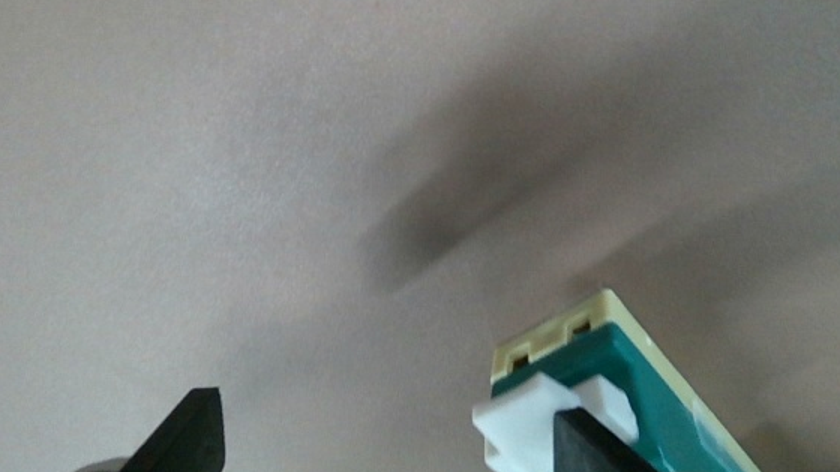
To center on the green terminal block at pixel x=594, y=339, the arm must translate right.
